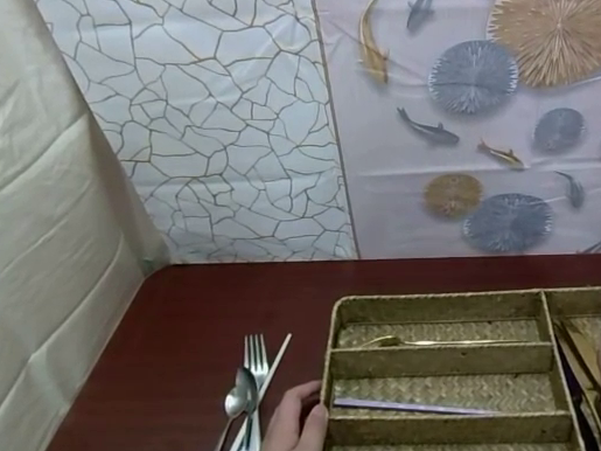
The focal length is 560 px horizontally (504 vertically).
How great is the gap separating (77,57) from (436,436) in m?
0.577

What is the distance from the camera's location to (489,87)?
0.589 m

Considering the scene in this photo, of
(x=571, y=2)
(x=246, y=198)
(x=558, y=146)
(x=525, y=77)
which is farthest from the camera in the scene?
(x=246, y=198)

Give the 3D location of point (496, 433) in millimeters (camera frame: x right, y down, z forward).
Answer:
(196, 232, 570)

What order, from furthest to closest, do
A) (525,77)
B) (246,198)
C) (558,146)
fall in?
(246,198) → (558,146) → (525,77)

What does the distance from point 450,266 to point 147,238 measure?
44.3 cm

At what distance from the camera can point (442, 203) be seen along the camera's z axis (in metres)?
0.730

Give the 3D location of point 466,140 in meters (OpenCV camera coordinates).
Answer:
(0.197, -0.112, 0.647)

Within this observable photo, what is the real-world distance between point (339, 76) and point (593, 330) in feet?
1.498

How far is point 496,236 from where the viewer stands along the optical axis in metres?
0.758

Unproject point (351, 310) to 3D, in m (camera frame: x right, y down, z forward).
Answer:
(0.065, 0.117, 0.731)

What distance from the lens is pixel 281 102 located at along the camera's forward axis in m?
0.651

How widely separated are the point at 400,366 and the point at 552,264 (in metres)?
0.272

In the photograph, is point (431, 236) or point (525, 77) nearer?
point (525, 77)

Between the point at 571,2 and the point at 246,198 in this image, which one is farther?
the point at 246,198

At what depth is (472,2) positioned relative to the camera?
0.529 meters

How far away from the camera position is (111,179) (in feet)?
2.569

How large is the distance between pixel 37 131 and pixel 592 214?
0.668 metres

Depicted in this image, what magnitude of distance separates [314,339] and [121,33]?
44.7 cm

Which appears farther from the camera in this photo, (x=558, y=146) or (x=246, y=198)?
(x=246, y=198)

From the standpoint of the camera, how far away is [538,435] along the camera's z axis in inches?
22.25

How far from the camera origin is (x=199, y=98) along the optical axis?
65.9 centimetres

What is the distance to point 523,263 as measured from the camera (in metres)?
0.760
